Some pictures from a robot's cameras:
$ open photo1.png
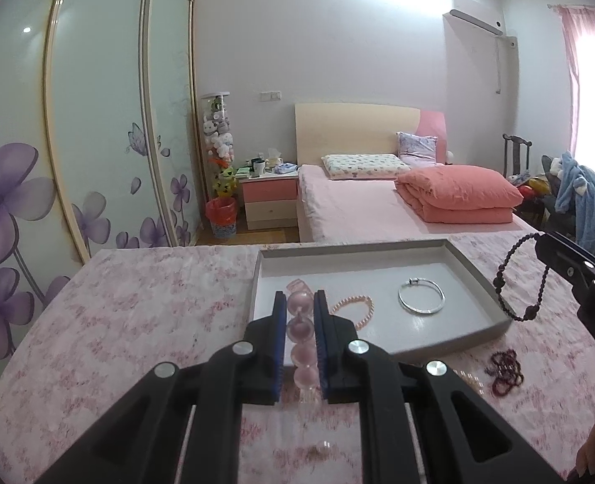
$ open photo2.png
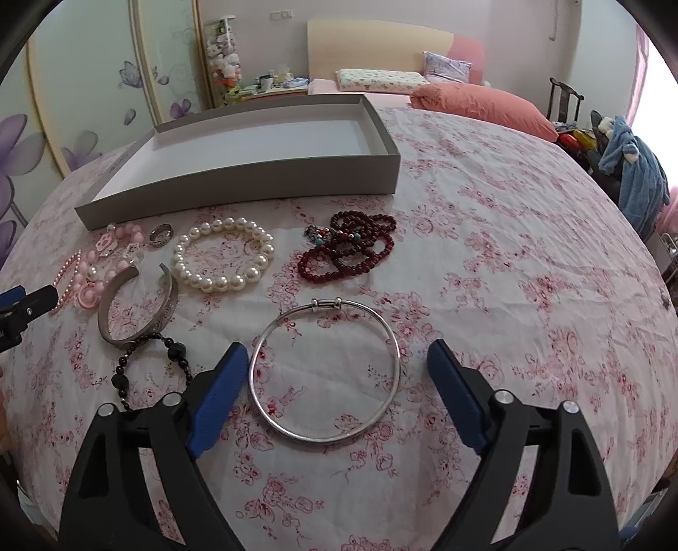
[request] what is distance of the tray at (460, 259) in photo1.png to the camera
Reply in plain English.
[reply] The depth is 14.0 in.
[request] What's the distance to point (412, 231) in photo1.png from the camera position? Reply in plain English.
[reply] 45.1 in from the camera.
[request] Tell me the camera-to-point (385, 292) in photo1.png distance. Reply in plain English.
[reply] It's about 13.3 in away.
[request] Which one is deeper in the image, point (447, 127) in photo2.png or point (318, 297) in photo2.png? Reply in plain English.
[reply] Point (447, 127) in photo2.png is the more distant one.
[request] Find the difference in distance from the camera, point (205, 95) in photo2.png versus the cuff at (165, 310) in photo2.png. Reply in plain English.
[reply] Depth difference is 57.8 in.
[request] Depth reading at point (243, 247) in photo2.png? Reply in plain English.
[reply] Point (243, 247) in photo2.png sits about 6.4 in away.
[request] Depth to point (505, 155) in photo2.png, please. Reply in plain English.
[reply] Point (505, 155) in photo2.png sits about 10.3 in away.
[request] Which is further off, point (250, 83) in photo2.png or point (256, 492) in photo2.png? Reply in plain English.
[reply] Point (250, 83) in photo2.png is further.
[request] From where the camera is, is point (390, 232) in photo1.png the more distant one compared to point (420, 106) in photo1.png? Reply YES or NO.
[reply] NO
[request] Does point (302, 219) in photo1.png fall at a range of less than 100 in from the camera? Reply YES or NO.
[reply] YES
